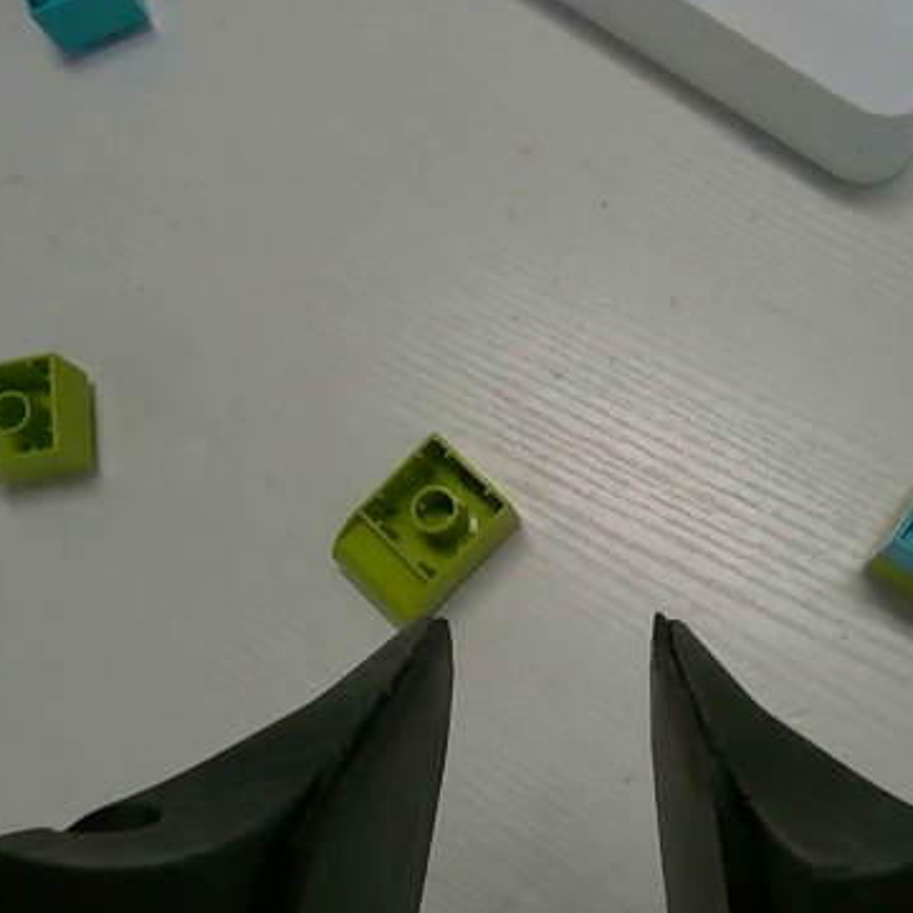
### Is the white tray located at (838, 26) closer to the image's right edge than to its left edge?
yes

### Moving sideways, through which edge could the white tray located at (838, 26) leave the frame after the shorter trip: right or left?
right

